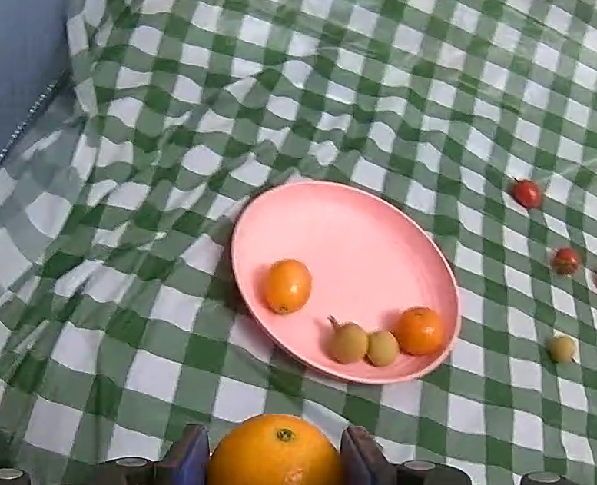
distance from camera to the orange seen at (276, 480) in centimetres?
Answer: 12.0
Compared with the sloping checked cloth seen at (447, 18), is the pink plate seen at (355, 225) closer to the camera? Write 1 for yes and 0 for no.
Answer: 1
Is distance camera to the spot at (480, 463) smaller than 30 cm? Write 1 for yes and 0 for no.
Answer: 0
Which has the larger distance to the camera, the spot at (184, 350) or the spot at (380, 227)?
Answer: spot at (380, 227)
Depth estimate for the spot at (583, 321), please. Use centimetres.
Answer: 55.5
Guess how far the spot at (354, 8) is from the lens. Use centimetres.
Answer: 66.2
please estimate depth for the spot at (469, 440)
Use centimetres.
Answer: 41.0
